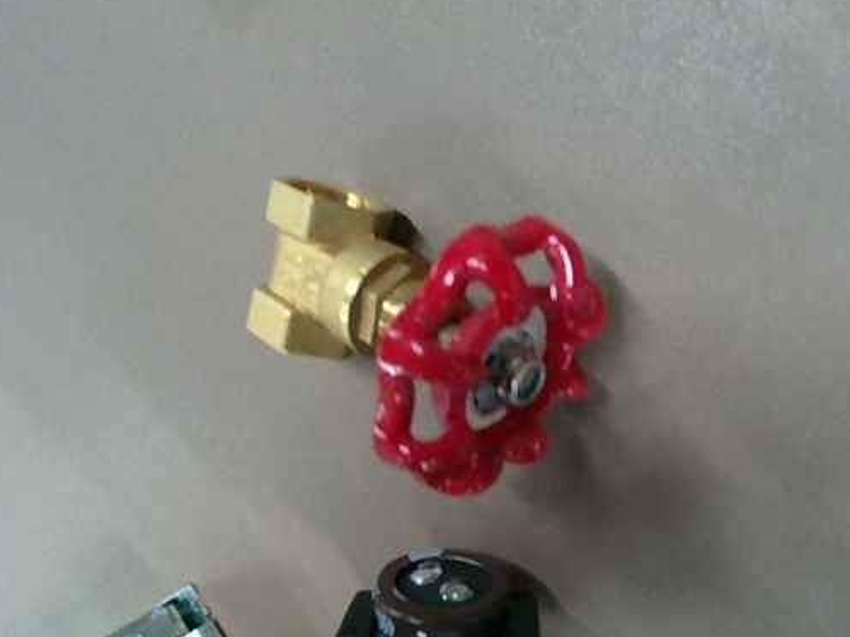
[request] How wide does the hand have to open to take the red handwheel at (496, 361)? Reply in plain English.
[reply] To grasp the red handwheel at (496, 361), the gripper must open about 4.6 cm.
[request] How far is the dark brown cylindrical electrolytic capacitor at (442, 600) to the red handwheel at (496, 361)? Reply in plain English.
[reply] A string stretched from the dark brown cylindrical electrolytic capacitor at (442, 600) to the red handwheel at (496, 361) would measure 6.0 cm.
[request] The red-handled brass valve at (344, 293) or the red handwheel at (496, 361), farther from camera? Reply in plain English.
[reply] Of the pair the red-handled brass valve at (344, 293) and the red handwheel at (496, 361), the one farther out is the red-handled brass valve.
